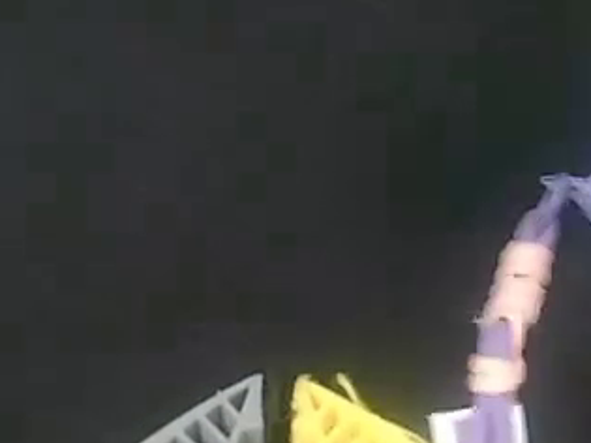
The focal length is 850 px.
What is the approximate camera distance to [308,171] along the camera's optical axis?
0.28m

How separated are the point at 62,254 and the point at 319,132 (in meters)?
0.09

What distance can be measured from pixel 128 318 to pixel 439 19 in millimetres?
145

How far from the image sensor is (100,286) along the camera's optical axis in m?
0.27

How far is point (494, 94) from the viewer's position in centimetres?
29.2

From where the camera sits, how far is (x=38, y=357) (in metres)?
0.27

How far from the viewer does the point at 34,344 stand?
269 mm

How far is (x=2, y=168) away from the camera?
0.28m

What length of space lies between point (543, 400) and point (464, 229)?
0.06 meters

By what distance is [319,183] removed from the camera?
283mm

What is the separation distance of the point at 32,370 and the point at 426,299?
0.410 ft

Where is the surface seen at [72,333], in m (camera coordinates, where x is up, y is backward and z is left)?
(-0.035, -0.270, 0.069)

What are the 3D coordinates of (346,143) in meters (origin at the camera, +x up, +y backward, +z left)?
(0.026, -0.286, -0.017)

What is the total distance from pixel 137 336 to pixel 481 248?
0.378 feet

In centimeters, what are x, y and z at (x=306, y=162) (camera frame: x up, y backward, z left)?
(2.0, -28.4, -0.4)

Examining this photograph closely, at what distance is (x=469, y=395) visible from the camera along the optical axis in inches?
10.71

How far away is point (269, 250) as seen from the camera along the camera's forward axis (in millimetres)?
278

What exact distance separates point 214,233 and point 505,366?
10.3cm
